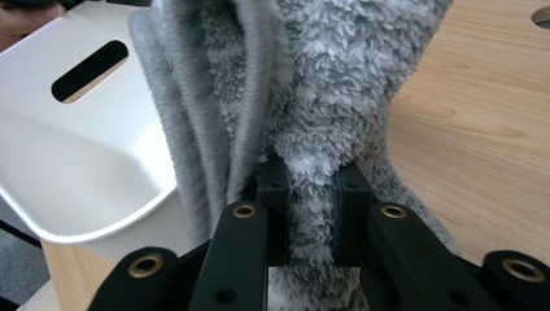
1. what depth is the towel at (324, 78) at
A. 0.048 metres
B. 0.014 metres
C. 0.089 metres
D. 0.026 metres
C. 0.089 metres
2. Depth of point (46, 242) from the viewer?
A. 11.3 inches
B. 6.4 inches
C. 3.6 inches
A. 11.3 inches
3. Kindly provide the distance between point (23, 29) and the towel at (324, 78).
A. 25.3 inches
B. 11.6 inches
B. 11.6 inches
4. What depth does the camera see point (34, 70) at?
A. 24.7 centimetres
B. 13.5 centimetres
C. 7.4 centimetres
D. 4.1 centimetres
A. 24.7 centimetres
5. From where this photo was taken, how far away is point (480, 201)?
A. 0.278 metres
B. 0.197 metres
B. 0.197 metres
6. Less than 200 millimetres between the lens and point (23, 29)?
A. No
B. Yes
A. No
